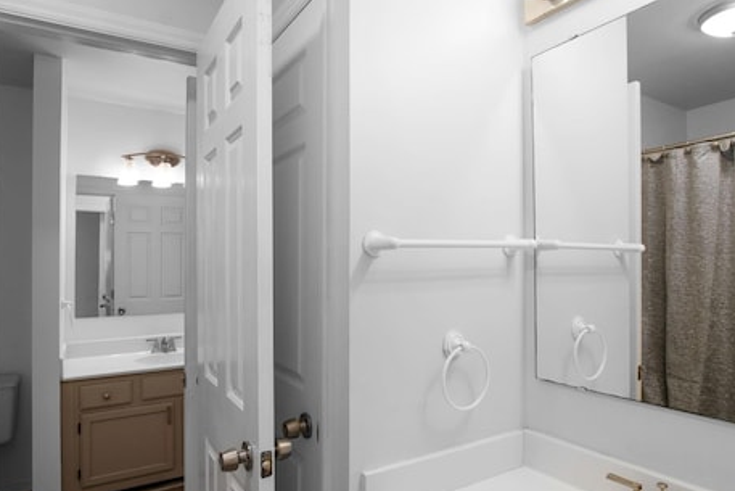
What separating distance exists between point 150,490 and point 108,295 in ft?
4.38

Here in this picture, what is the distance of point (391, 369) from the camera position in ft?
3.58

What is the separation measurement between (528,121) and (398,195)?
0.52 meters

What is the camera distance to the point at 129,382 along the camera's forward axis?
105 inches

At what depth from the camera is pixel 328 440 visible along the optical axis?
1.10 meters

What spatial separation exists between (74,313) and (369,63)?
2.97 meters

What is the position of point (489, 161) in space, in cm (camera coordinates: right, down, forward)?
(34, -23, 129)

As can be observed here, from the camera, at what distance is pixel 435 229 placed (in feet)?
3.84

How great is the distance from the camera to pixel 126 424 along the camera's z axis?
2.66 m

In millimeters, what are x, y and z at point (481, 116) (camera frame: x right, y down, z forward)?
(310, -351, 1280)

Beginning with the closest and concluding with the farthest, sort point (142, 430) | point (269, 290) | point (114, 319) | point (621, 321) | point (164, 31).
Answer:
point (269, 290) < point (621, 321) < point (164, 31) < point (142, 430) < point (114, 319)

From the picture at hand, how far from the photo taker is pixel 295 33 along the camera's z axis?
135 centimetres

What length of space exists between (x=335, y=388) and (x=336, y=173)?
51cm

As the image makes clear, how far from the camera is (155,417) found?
2751mm

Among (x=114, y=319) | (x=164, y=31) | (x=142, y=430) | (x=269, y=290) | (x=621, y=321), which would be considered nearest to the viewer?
(x=269, y=290)

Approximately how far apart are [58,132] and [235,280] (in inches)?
79.0

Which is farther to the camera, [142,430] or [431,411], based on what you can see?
[142,430]

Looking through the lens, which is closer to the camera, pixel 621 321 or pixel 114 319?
pixel 621 321

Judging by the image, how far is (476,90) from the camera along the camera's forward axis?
50.1 inches

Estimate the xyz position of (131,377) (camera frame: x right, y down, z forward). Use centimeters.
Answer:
(-140, 78, 267)

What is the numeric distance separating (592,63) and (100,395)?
9.34 feet

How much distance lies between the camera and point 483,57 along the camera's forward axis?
4.23 feet

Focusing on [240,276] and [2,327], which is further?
[2,327]
